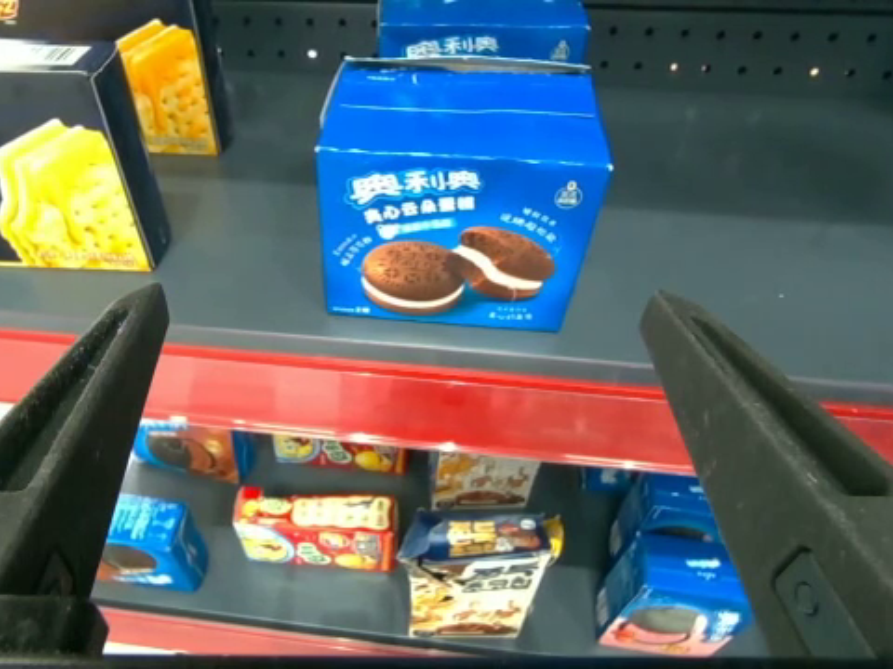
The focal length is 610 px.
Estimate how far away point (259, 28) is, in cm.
41.6
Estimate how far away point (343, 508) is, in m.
0.53
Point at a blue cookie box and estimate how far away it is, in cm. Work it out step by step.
Pixel: (519, 28)
Edges: (378, 31), (588, 31)
Span in pixels = 588 − 378 = 210 px
Actual span ≈ 9.3 cm
Depth = focal length × actual span ÷ span in pixels = 610 × 9.3 ÷ 210 = 27.0 cm
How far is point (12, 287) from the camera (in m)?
0.28
